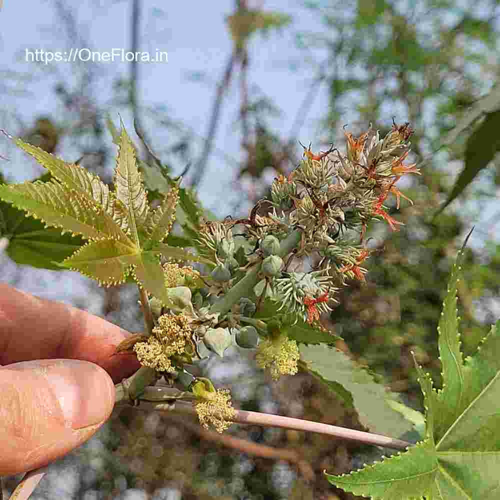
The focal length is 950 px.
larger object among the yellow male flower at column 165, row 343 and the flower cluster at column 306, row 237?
flower cluster
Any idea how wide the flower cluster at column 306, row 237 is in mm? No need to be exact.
30
